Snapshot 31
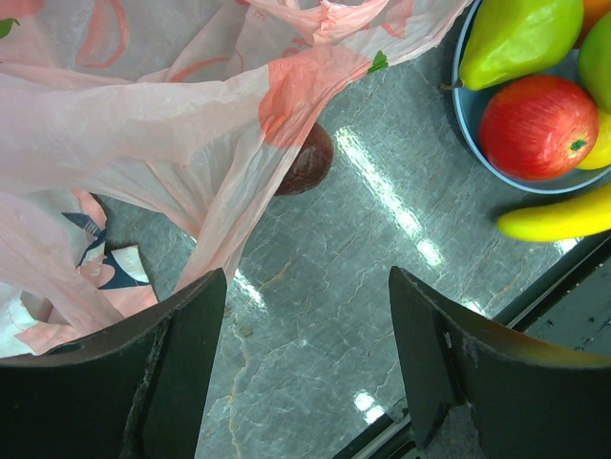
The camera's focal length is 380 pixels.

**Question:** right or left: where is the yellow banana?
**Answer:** Right.

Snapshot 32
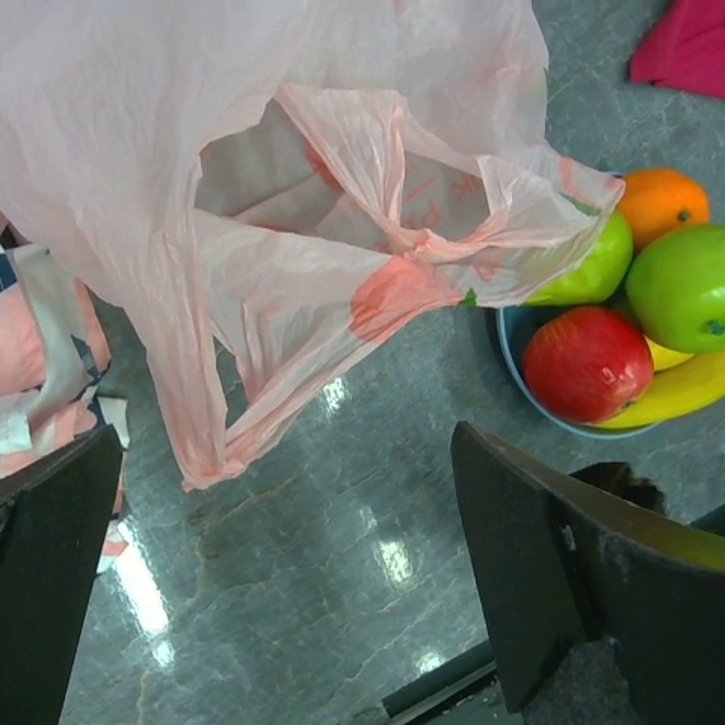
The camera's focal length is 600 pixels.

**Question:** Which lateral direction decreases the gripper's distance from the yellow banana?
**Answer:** Right.

